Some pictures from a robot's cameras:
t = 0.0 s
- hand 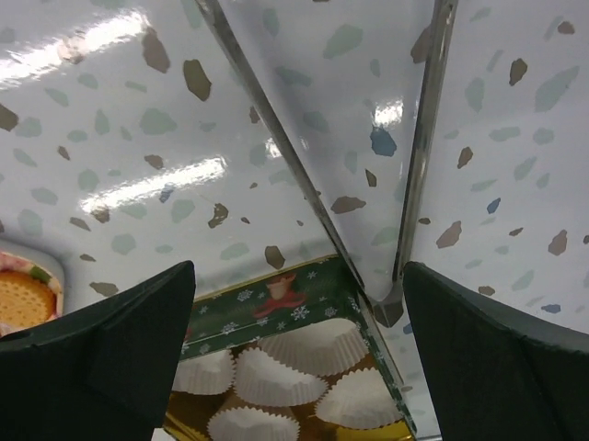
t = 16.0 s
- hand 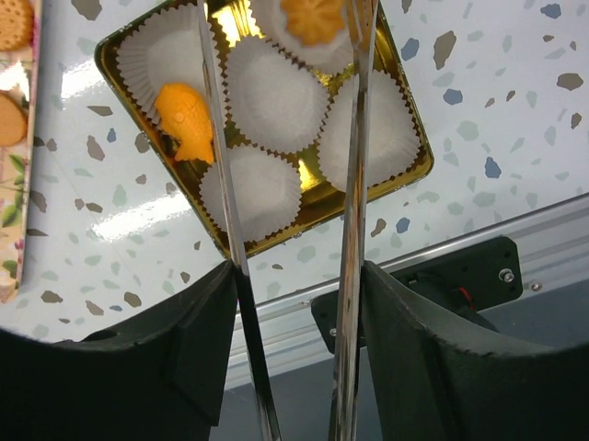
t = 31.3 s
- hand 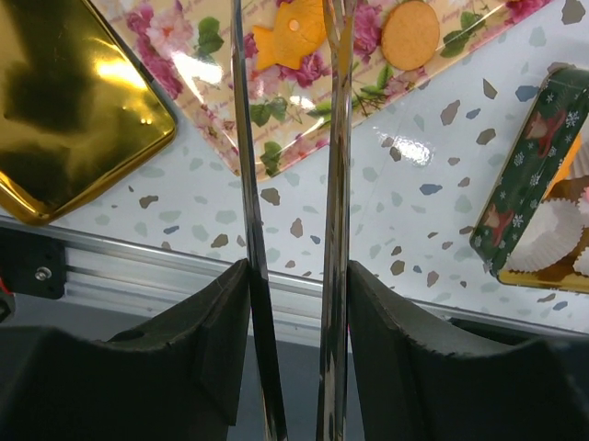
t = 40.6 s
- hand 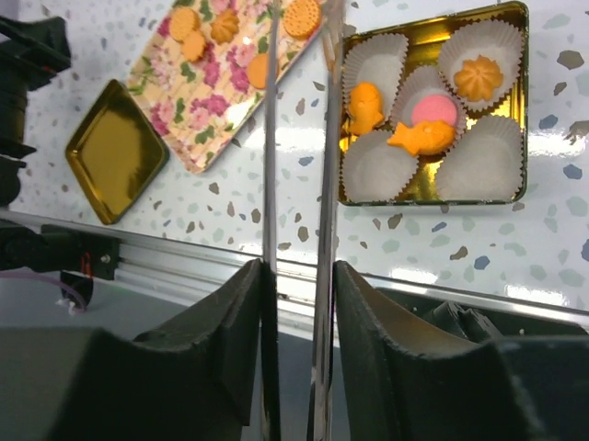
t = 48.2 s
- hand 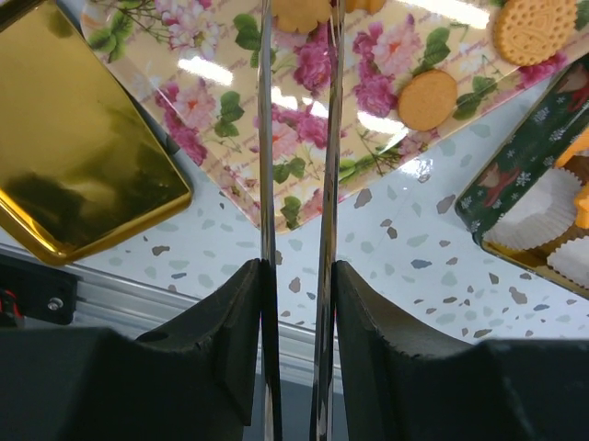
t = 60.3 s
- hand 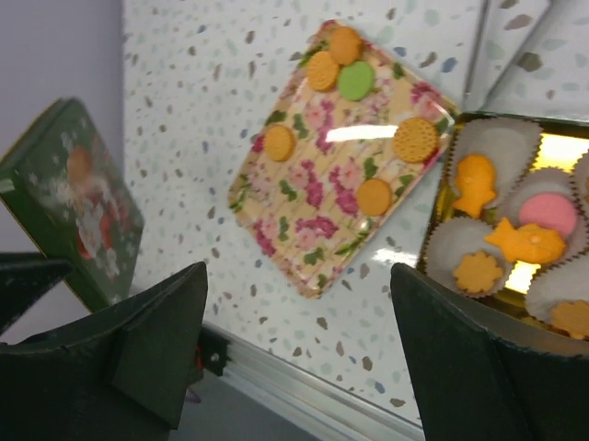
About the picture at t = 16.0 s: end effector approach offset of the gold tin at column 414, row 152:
14 cm.
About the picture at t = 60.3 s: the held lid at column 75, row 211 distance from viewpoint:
30 cm.
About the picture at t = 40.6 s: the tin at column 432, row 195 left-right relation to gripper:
Right.
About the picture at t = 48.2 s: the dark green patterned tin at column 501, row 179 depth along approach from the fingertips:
12 cm.
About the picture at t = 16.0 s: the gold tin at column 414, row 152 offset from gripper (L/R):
Right by 9 cm.
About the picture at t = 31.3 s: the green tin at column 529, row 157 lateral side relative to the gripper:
Right.
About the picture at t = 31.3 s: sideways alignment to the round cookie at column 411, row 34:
Right by 8 cm.
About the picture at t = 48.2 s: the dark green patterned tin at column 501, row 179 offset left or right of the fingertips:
Right by 15 cm.
